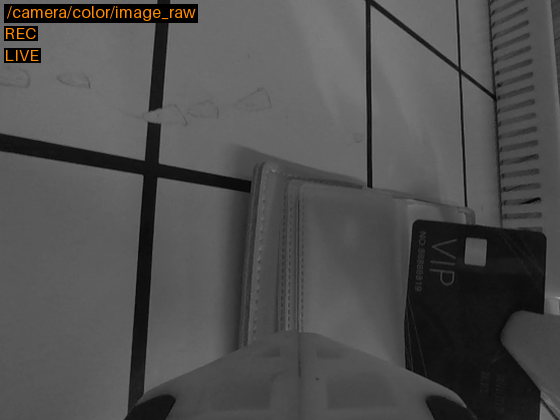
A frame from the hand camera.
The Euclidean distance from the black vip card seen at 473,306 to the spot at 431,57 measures fourteen centimetres.
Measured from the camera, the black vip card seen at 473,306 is sixteen centimetres away.
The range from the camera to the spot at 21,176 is nine centimetres.
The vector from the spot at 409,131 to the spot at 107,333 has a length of seventeen centimetres.
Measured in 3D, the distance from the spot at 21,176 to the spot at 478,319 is sixteen centimetres.
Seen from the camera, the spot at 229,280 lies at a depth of twelve centimetres.
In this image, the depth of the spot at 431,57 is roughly twenty-three centimetres.
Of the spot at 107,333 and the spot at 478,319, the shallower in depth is the spot at 107,333.
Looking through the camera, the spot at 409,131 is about twenty centimetres away.
